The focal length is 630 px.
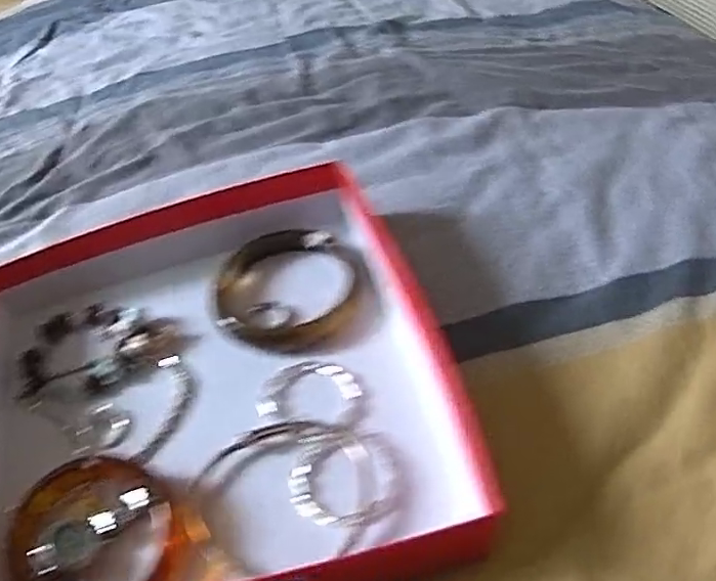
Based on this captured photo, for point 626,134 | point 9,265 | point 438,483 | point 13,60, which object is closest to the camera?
point 438,483

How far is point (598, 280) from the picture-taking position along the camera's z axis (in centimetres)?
29.8

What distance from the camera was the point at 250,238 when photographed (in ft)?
1.091

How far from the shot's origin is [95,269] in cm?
31.7

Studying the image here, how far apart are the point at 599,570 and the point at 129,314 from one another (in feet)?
0.794

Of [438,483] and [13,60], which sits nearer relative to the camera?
[438,483]

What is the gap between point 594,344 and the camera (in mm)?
270

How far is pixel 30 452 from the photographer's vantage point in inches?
9.87

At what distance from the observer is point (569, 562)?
0.650ft

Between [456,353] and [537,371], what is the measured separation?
3.7 cm

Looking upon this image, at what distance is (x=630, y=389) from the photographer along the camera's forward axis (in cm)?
25.1

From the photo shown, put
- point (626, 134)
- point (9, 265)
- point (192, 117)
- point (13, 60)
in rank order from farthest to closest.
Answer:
point (13, 60) > point (192, 117) > point (626, 134) > point (9, 265)

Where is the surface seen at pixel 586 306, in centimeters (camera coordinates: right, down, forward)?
(10.9, 0.3, 28.7)

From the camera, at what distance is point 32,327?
306 millimetres

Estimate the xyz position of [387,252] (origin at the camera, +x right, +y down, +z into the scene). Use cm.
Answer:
(1.3, -1.7, 27.1)

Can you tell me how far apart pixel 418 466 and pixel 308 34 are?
513mm

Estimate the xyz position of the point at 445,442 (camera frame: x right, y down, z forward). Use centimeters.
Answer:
(3.5, 5.7, 23.9)

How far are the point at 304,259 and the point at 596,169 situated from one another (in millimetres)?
197

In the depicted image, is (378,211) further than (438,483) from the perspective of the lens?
Yes

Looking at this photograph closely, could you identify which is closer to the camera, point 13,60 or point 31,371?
point 31,371

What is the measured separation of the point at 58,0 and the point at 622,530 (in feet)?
4.032

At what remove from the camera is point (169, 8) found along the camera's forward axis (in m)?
0.803

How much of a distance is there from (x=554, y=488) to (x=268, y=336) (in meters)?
0.141
